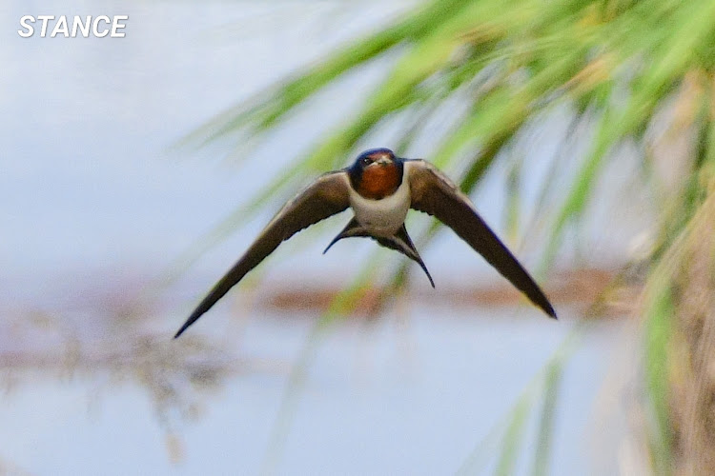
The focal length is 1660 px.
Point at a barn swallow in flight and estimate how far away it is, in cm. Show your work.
Pixel: (380, 220)
Edge pixels: (266, 226), (480, 217)
Size in pixels = √((480 - 266)² + (226 - 217)²) = 214 px
Physical size ≈ 12.7 cm
Depth = focal length × physical size / size in pixels = 1660 × 12.7 / 214 = 98.5 cm
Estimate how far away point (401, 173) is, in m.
0.988
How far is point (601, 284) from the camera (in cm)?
122.2
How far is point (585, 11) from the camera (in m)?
1.207
